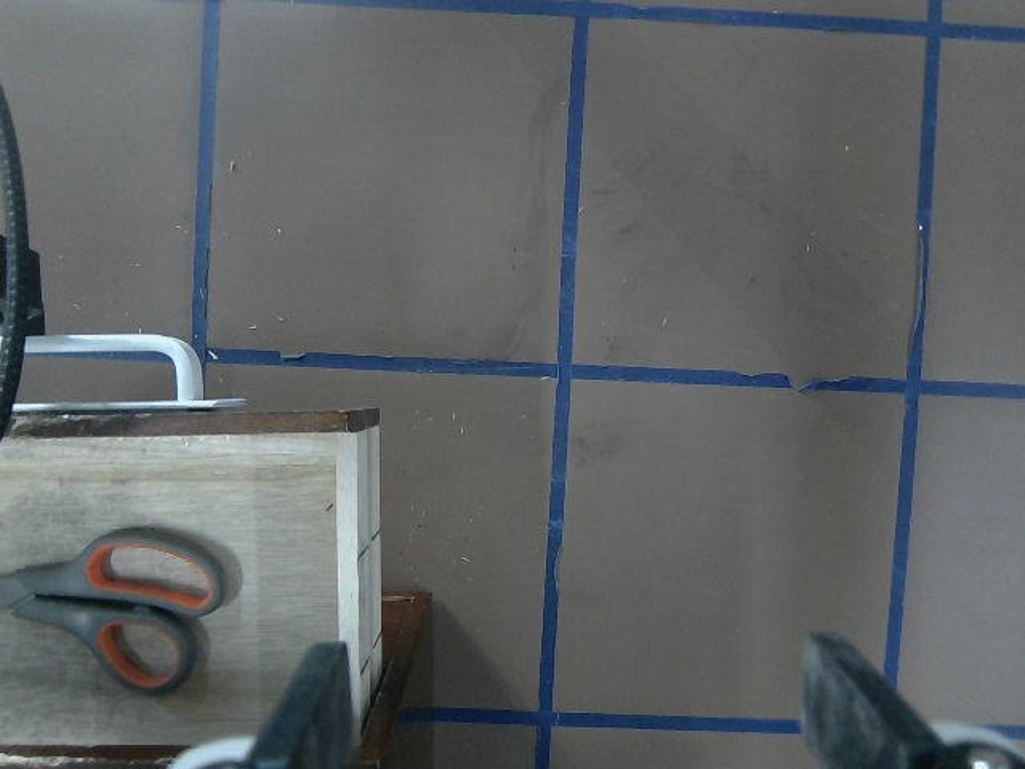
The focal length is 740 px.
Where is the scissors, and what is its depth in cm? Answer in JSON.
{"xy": [112, 609], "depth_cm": 34.3}
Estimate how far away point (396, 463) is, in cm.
50.0
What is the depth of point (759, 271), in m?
0.498
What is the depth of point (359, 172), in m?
0.491
